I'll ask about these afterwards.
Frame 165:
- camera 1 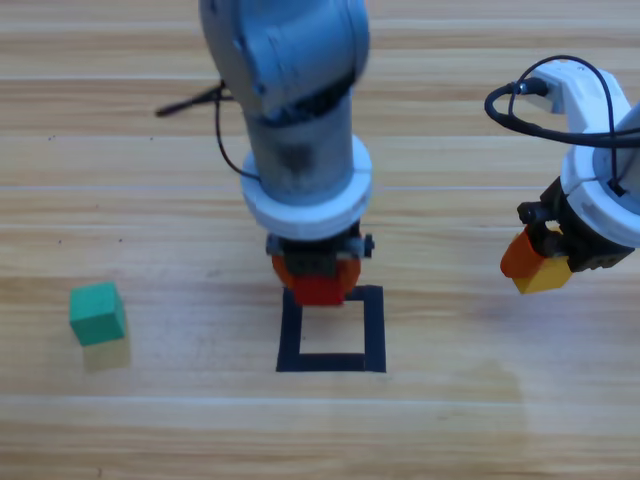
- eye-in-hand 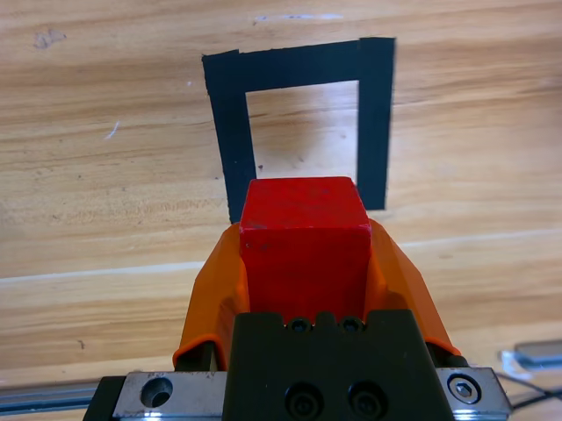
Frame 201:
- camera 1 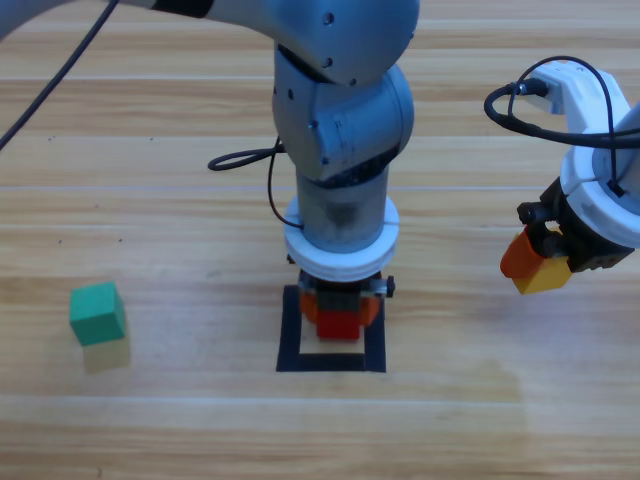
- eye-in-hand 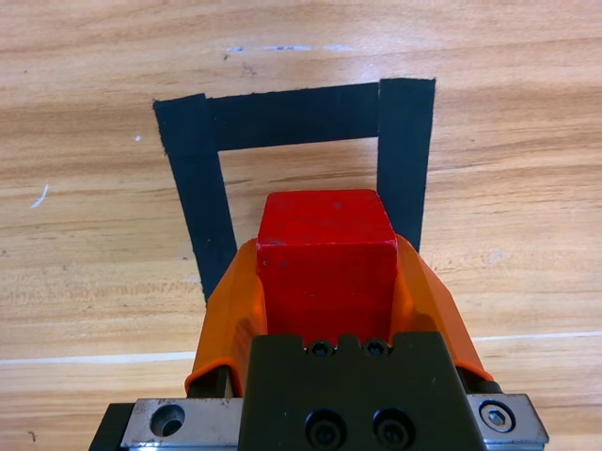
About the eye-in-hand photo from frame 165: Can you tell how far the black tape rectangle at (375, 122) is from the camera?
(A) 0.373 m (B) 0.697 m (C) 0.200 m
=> (C)
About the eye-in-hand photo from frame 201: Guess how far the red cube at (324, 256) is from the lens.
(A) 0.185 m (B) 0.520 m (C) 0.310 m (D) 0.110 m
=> (D)
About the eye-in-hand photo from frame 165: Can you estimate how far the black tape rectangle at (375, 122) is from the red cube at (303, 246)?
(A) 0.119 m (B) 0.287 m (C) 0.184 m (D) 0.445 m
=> (A)
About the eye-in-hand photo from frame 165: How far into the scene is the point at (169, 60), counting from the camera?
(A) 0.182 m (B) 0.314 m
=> (A)
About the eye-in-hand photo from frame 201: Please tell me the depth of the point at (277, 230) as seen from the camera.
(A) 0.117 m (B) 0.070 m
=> (A)
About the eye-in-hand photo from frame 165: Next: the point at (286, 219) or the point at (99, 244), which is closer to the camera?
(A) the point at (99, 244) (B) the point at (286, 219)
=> (B)
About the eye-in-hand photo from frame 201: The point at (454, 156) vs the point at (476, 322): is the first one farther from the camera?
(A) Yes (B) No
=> (B)
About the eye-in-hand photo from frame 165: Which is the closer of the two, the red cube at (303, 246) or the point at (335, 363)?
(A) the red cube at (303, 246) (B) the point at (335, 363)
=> (B)
